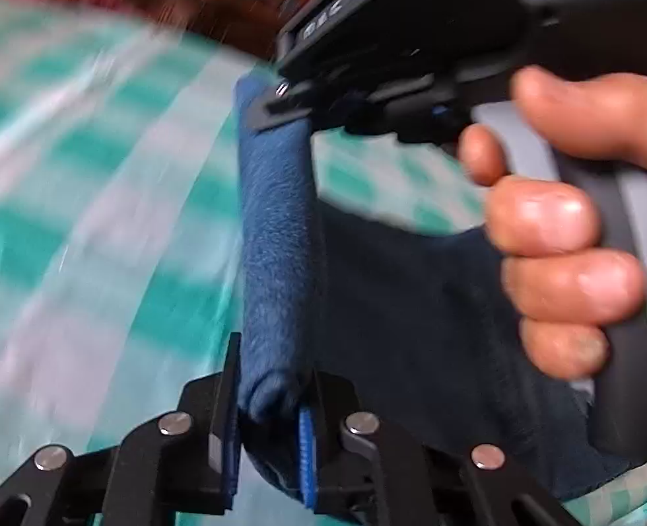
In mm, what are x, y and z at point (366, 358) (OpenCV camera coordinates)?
(29, 63, 264)

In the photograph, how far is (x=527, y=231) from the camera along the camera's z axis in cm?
9.5

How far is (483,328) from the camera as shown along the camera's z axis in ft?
1.09

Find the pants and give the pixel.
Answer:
[280, 234]

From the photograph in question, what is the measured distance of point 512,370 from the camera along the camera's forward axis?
1.026ft

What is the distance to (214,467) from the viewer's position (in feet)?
0.23

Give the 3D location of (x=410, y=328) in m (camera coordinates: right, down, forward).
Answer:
(0.067, 0.049, 0.301)

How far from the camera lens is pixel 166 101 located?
1.204 feet

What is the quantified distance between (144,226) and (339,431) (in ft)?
0.70

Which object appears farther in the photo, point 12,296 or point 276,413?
point 12,296

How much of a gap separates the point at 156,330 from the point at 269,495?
105 mm

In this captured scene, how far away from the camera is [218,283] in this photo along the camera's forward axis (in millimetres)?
248

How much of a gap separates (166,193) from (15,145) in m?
0.13

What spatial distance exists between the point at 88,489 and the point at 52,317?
0.493 feet

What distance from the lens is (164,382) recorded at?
0.616 feet

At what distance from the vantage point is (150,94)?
1.186 ft

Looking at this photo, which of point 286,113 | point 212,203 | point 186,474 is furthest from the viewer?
point 212,203

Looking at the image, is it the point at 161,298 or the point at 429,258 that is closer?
the point at 161,298
